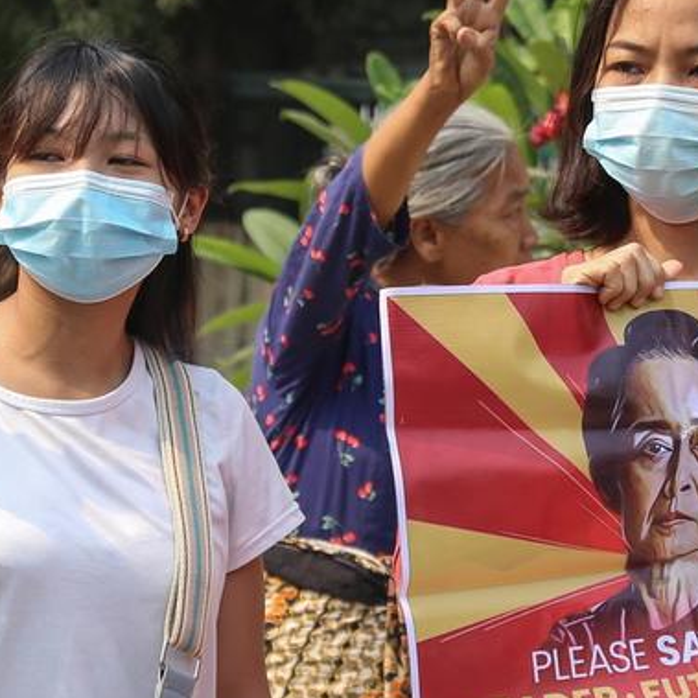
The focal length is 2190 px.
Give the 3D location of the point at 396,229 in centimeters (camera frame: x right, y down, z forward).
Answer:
(7, -18, 324)

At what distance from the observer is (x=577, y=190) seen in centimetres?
264

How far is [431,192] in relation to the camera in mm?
3611

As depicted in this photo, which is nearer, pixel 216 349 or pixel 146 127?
pixel 146 127

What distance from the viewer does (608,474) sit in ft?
7.93

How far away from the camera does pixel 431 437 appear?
2.41 metres

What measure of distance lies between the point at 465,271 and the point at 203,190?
1.10 m

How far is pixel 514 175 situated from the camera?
3718 millimetres

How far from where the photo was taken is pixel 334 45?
39.4 ft

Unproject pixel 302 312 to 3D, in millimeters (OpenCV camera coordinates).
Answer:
(-68, -54, 3226)

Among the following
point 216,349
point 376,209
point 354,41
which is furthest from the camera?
point 354,41

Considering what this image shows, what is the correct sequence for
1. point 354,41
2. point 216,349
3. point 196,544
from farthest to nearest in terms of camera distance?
point 354,41, point 216,349, point 196,544

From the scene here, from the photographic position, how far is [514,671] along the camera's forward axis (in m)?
2.36

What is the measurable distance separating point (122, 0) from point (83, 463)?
801cm

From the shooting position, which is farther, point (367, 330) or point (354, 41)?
point (354, 41)

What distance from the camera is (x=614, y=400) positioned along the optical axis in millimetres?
2438

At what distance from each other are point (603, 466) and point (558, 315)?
17 centimetres

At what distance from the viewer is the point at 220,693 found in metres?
2.48

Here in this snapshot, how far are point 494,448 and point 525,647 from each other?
22 cm

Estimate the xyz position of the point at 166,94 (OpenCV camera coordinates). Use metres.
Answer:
(-0.21, -0.29, 2.52)

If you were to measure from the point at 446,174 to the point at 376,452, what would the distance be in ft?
1.81

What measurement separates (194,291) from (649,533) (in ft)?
2.14
